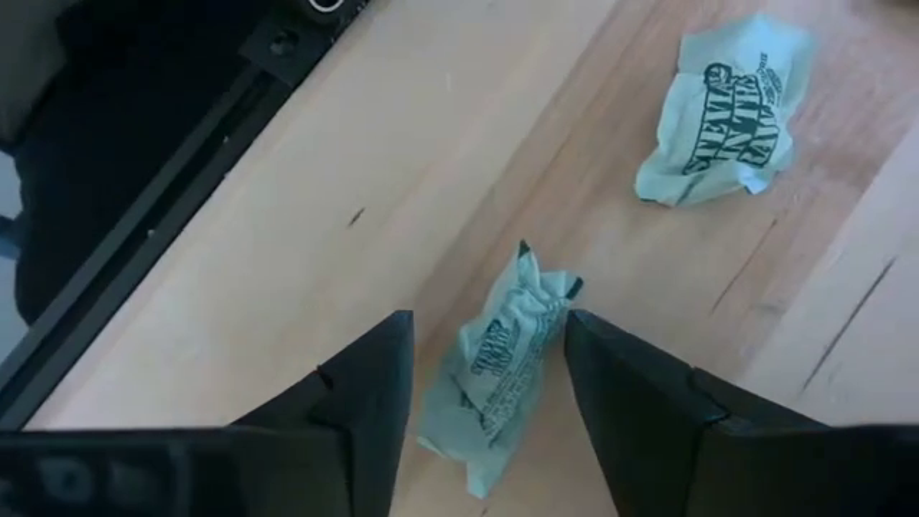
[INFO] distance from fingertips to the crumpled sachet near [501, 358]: 0.012 m
